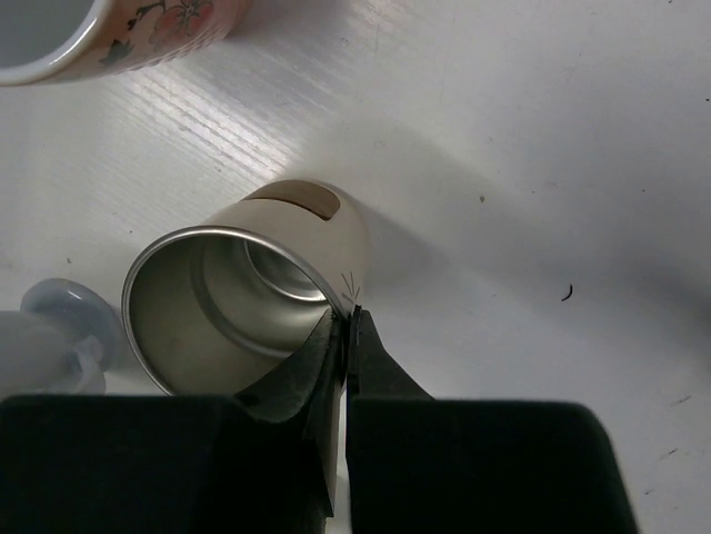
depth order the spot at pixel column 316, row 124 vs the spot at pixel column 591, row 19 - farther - the spot at pixel column 316, row 124
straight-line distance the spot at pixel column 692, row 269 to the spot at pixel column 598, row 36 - 107 millimetres
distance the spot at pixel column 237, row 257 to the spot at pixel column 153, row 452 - 175 millimetres
